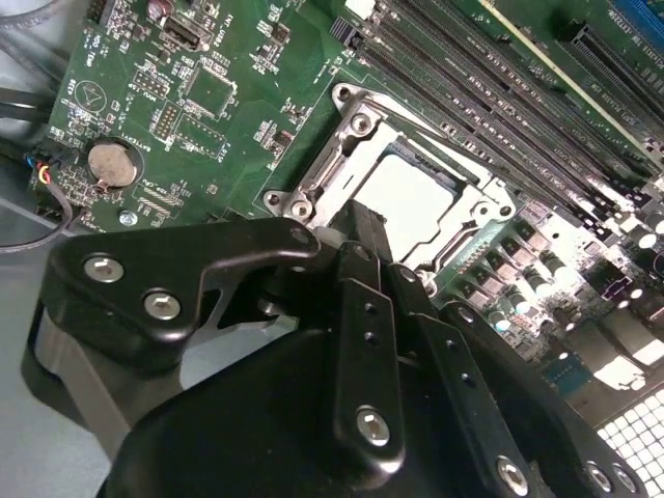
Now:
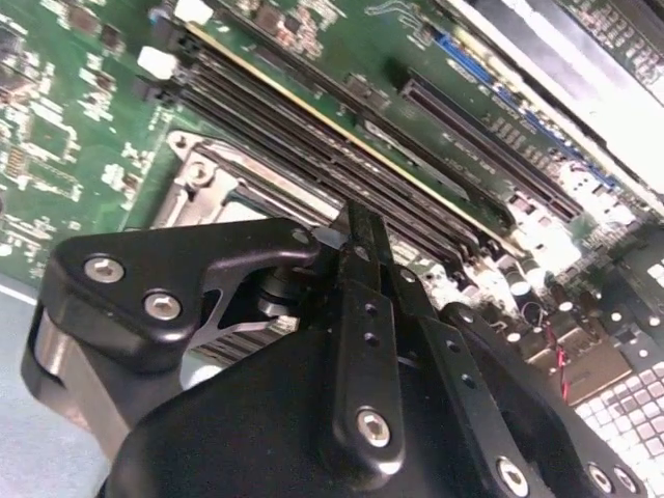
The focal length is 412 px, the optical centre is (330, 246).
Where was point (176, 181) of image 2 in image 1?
[337, 134]
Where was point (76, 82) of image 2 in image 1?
[251, 34]
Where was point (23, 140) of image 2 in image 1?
[182, 96]
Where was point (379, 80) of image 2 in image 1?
[542, 31]
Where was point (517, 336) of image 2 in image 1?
[639, 293]
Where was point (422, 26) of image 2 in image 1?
out of view
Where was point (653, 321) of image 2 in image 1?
out of view
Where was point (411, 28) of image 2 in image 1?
out of view
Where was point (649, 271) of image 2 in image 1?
out of view
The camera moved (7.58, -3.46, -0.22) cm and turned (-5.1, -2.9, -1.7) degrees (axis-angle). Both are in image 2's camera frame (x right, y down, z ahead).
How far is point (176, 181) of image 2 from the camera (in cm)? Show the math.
Same point in image 1: (337, 134)
Lens distortion: small
Corrected for the turn = (337, 134) rotated by (5.1, 2.9, 1.7) degrees = (362, 94)
Disparity in x = 362 - 176 = 186 px
Pixels from centre = 362 - 330 = 32 px
Depth = (focal length * move right - pixels from centre * move ahead) / disparity = (412 * 7.58 - 32 * (-0.22)) / 186 = (3122.96 - (-7.04)) / 186 = 3130 / 186 = 16.8 cm
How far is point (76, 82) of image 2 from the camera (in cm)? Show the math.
Same point in image 1: (251, 34)
Lens distortion: small
Corrected for the turn = (251, 34) rotated by (5.1, 2.9, 1.7) degrees = (276, -15)
Disparity in x = 276 - 76 = 200 px
Pixels from centre = 276 - 330 = -54 px
Depth = (focal length * move right - pixels from centre * move ahead) / disparity = (412 * 7.58 - (-54) * (-0.22)) / 200 = (3122.96 - 11.88) / 200 = 3111.08 / 200 = 15.6 cm
